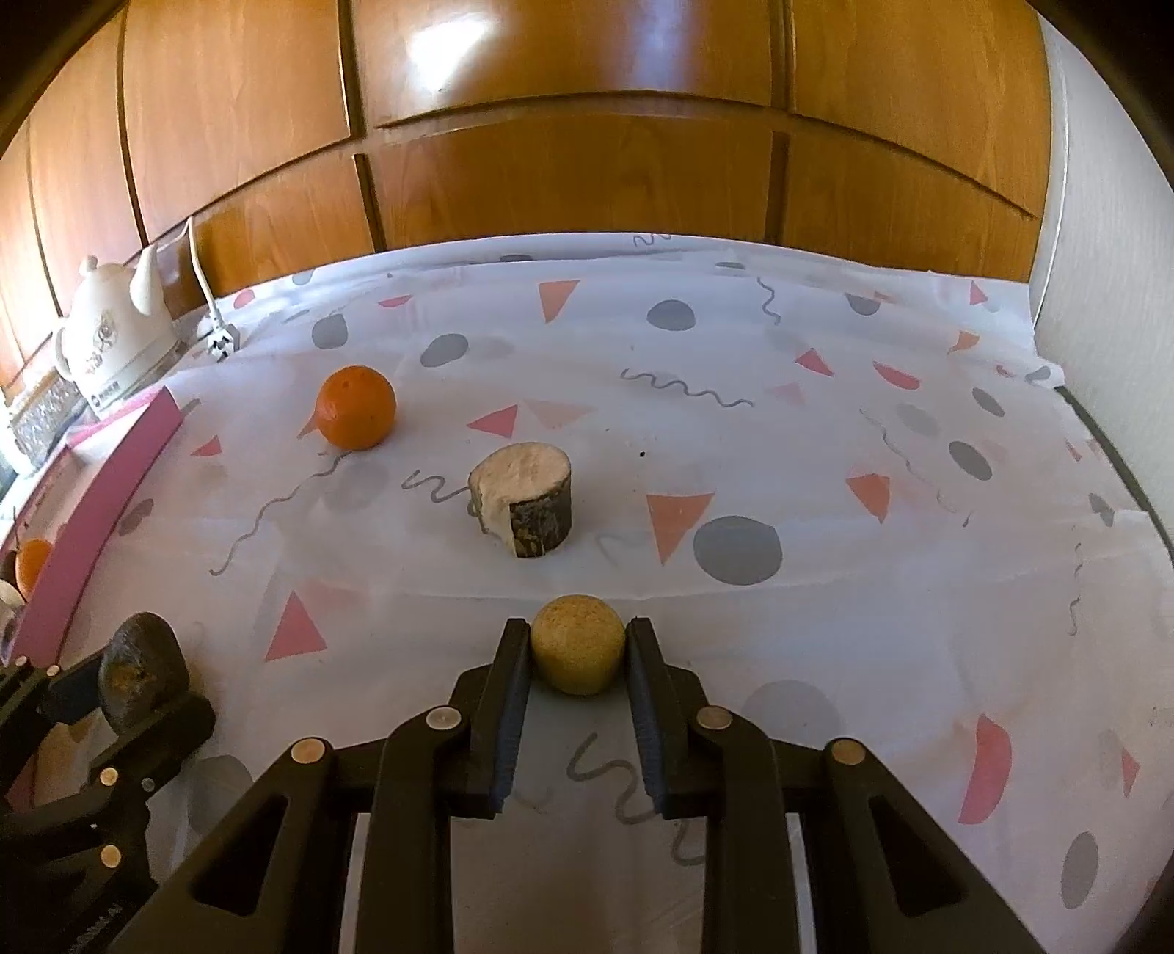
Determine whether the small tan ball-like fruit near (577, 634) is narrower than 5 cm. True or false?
true
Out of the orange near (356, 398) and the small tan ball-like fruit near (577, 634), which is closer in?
the small tan ball-like fruit
